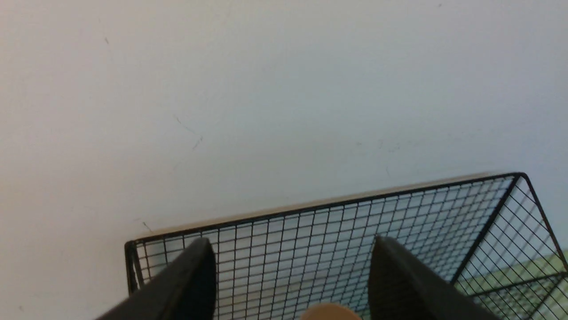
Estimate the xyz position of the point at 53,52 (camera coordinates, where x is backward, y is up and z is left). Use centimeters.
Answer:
(-19.7, 5.5, 11.4)

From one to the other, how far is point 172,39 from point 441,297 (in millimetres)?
183

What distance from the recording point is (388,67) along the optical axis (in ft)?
0.879

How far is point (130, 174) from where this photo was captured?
25.5cm

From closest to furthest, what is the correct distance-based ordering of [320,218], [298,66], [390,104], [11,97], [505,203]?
[11,97]
[298,66]
[390,104]
[320,218]
[505,203]

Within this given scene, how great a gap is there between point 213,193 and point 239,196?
21mm

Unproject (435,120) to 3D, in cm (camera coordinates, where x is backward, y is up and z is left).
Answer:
(-31.9, 3.6, -11.9)

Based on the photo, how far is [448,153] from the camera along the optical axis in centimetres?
35.2

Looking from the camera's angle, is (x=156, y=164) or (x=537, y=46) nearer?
(x=156, y=164)

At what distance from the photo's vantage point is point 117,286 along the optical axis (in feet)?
1.046

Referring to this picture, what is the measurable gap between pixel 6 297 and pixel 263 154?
210 millimetres

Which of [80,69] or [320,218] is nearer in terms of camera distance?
[80,69]

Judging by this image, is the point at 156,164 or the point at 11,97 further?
the point at 156,164

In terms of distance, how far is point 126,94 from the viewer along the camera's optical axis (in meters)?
0.221

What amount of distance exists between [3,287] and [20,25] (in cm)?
19.1

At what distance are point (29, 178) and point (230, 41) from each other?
0.141 meters

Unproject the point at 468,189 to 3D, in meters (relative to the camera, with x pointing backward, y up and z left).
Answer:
(-0.395, -0.024, -0.179)

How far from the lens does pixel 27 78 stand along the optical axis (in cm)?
20.1

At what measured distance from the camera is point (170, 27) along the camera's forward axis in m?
0.207

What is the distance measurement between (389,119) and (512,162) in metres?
0.174

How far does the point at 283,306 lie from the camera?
0.417m

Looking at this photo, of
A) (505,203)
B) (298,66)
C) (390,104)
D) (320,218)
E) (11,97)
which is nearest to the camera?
(11,97)

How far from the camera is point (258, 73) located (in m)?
0.239
